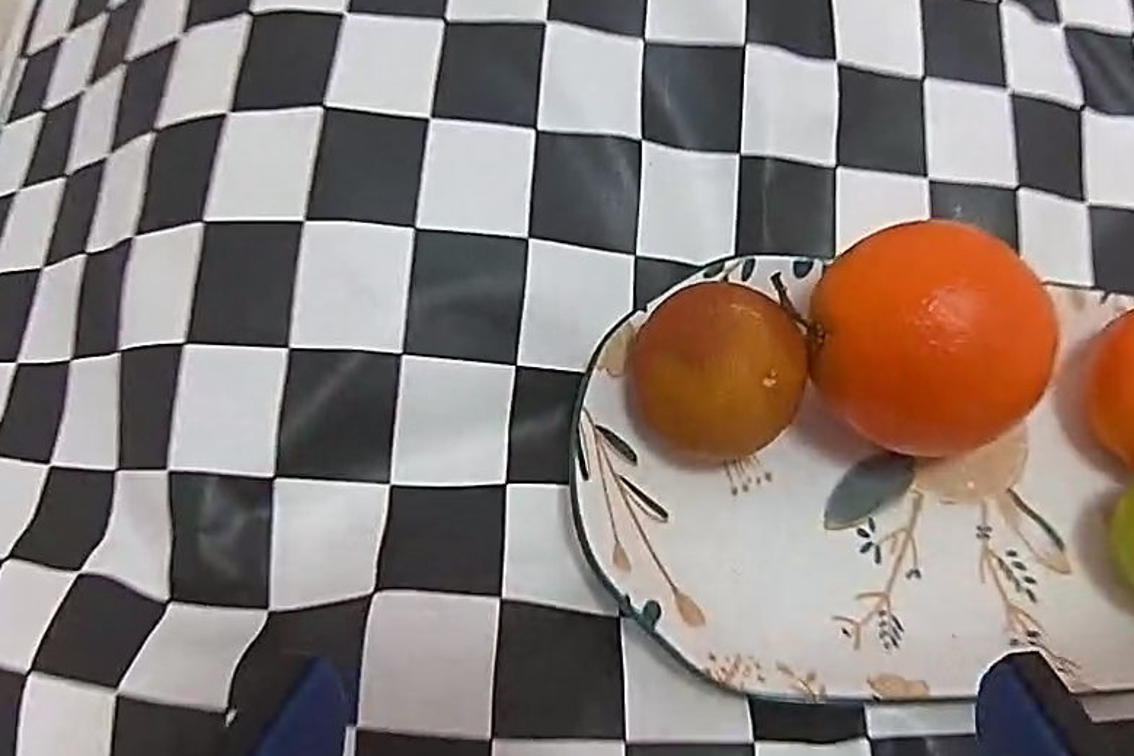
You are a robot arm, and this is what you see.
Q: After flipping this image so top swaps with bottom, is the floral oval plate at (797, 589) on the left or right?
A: Right.
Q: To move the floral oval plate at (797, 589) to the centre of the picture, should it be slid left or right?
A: Left.
